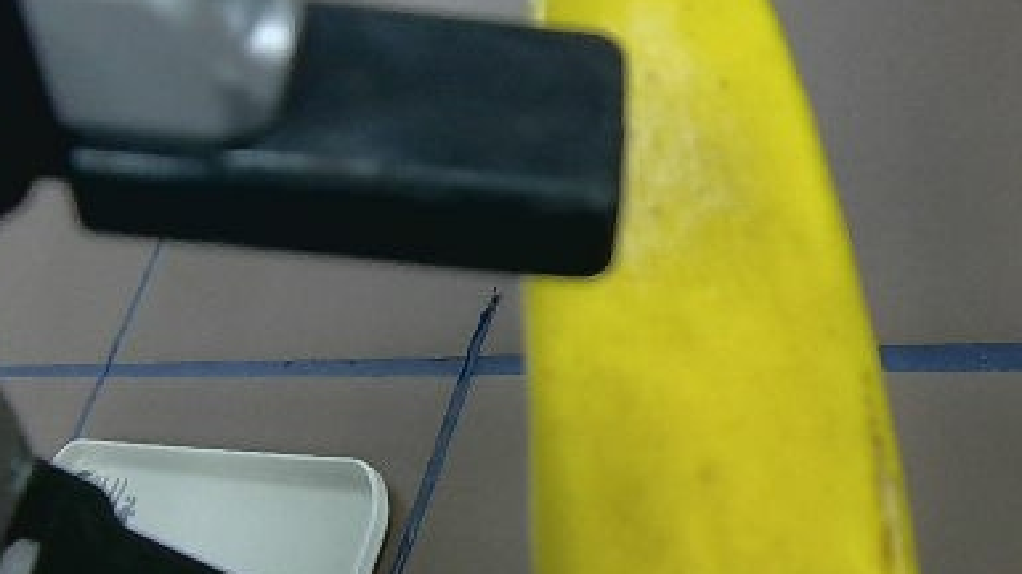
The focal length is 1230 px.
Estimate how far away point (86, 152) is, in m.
0.103
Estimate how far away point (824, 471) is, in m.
0.123
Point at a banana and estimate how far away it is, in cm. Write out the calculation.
Position in the image: (720, 524)
Edges: (533, 472), (892, 431)
Size in pixels = √((892 − 533)² + (472 − 431)²) = 361 px
True size ≈ 3.8 cm
Distance from the camera = focal length × true size ÷ size in pixels = 1230 × 3.8 ÷ 361 = 12.9 cm
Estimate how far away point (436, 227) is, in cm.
10.4
